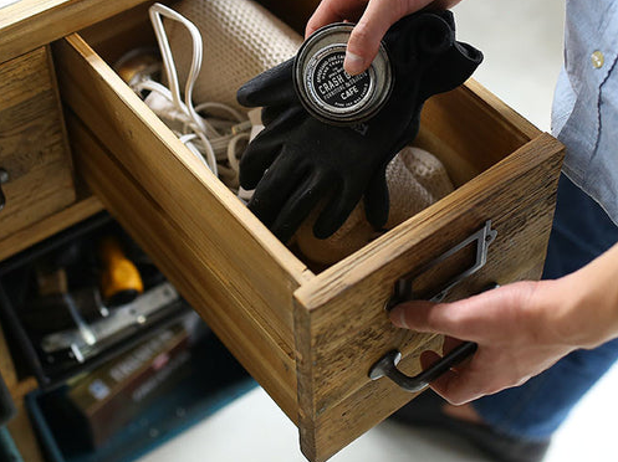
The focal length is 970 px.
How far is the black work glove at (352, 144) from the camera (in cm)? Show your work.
Edges: (241, 86), (462, 85)
Real span ≈ 17.3 cm
Apparent span = √((462 − 241)² + (86 − 85)²) = 221 px
Depth = focal length × real span / apparent span = 970 × 17.3 / 221 = 75.9 cm
